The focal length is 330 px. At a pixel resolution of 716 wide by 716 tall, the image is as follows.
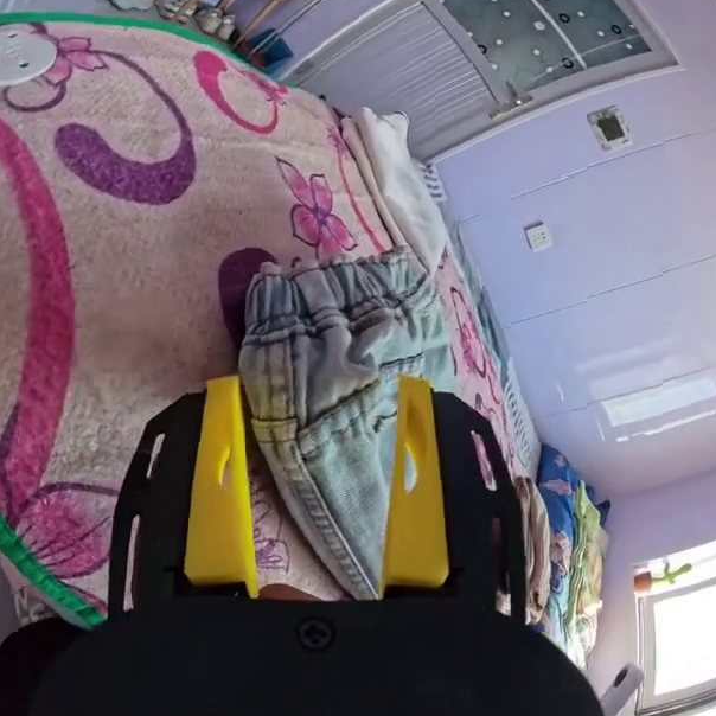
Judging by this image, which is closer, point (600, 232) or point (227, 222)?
point (227, 222)

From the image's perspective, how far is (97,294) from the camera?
0.17 m

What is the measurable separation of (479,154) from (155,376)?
2190 mm

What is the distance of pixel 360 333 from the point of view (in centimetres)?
25.1

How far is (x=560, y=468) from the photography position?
1.97 meters

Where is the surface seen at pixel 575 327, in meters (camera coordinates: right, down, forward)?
(1.425, -0.209, 1.934)

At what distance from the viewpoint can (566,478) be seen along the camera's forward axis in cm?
186.9

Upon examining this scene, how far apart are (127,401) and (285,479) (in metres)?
0.12

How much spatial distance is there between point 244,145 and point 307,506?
0.41 m

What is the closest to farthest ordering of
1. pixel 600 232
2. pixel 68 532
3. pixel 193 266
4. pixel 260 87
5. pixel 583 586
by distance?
pixel 68 532 < pixel 193 266 < pixel 260 87 < pixel 583 586 < pixel 600 232

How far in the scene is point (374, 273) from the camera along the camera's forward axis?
12.06 inches

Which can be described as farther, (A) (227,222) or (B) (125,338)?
(A) (227,222)

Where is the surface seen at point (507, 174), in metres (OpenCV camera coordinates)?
(0.920, -1.101, 1.748)

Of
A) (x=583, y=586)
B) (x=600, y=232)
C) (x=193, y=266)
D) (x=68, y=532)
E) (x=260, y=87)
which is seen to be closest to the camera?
(x=68, y=532)

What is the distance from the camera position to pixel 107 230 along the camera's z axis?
0.607 ft

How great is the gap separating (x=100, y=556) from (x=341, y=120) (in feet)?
2.76

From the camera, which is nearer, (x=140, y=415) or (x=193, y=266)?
(x=140, y=415)

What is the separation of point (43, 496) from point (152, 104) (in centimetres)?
34.8

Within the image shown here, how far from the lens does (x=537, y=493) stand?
50.32 inches

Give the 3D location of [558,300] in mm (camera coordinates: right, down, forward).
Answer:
(1287, -375, 1918)

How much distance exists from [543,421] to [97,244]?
2648 mm

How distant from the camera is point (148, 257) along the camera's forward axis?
212 millimetres

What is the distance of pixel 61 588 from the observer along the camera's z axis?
0.13 meters
